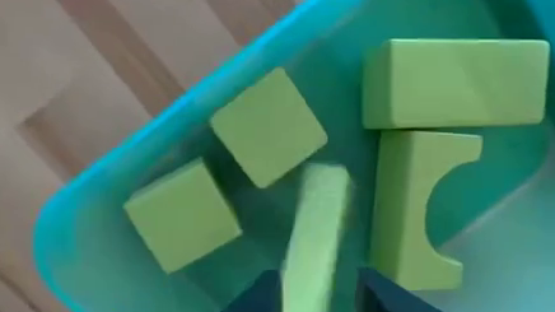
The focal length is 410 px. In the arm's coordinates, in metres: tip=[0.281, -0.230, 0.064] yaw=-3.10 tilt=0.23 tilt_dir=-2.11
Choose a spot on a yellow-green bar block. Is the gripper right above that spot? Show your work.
Yellow-green bar block: pixel (312, 245)
Going straight down, the gripper lands at: (307, 261)
Error right in the picture ≈ 0.002 m
Error up in the picture ≈ 0.004 m
Picture right, in the arm's axes = (cos(yaw), sin(yaw)) = (cos(-3.10), sin(-3.10)) = (-0.999, -0.042)
Picture up, in the arm's axes = (-sin(yaw), cos(yaw)) = (0.042, -0.999)
Move = error right · picture right + error up · picture up = 0.002 · (-0.999, -0.042) + 0.004 · (0.042, -0.999) = (-0.002, -0.004) m
New position = tip + move = (0.281, -0.230) + (-0.002, -0.004) = (0.279, -0.234) m
Distance to move = √((-0.002)² + (-0.004)²) = 0.004 m
Lined up (within 0.02 m)? 0.004 < 0.02, so yes
